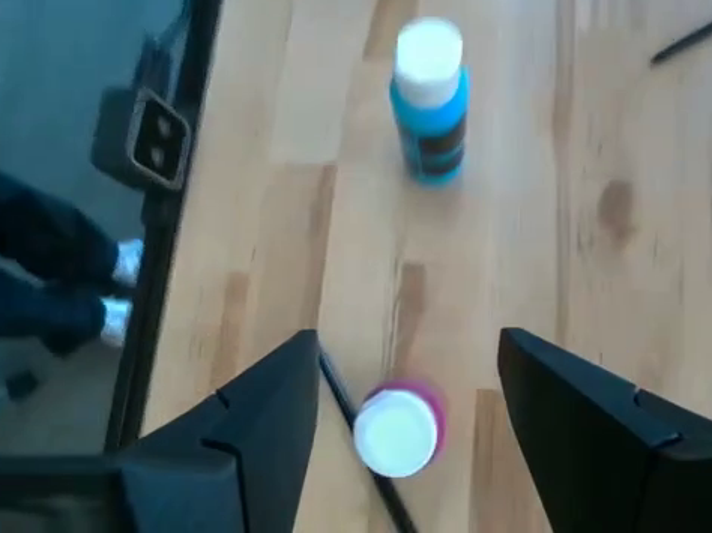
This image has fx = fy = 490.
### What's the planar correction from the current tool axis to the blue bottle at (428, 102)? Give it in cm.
Right: 1.3 cm, up: 4.7 cm.

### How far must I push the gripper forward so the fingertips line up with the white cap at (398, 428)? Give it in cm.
3.3 cm.

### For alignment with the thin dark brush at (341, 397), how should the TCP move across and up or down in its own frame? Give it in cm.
Left: 2.6 cm, down: 10.2 cm.

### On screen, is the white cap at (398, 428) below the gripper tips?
Yes.

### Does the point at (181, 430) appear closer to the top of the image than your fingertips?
No.

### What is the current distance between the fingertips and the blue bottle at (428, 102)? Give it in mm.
121 mm.

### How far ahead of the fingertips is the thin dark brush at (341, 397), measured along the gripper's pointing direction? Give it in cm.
12.0 cm.

